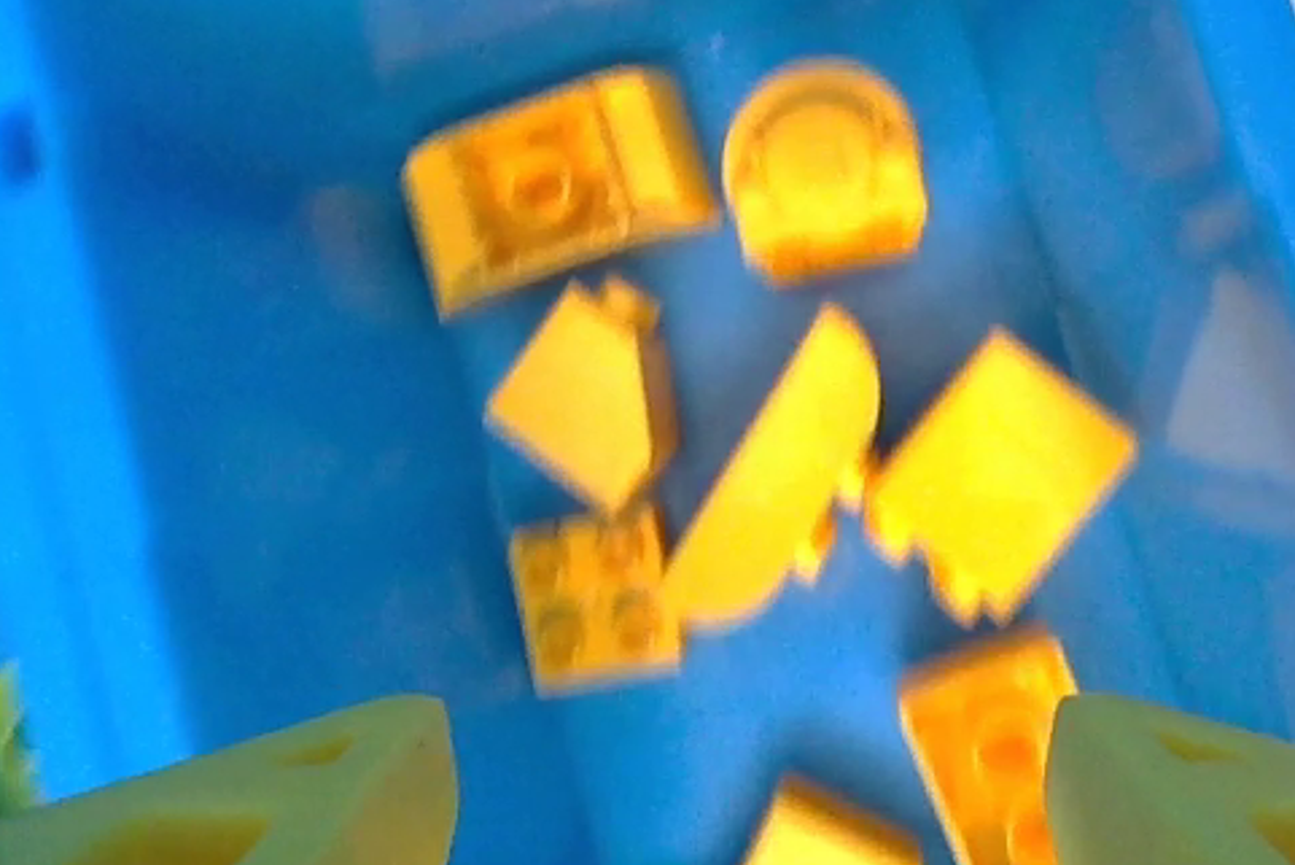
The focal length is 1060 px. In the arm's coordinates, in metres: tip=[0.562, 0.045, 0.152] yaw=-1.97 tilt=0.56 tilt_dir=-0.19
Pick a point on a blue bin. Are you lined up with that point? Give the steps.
Blue bin: pixel (176, 28)
Where the gripper would land: (826, 575)
Offset right in the image ~ -0.087 m
Offset up in the image ~ 0.087 m
Image right, in the arm's axes = (cos(yaw), sin(yaw)) = (cos(-1.97), sin(-1.97)) = (-0.389, -0.921)
Image up, in the arm's axes = (-sin(yaw), cos(yaw)) = (0.921, -0.389)
Move = offset right * image right + offset up * image up = -0.087 * (-0.389, -0.921) + 0.087 * (0.921, -0.389) = (0.114, 0.046) m
Target = tip + move = (0.562, 0.045) + (0.114, 0.046) = (0.676, 0.091) m
Length of the move = sqrt(0.114**2 + 0.046**2) = 0.123 m
Lined up (within 0.02 m)? 0.123 >= 0.02, so no
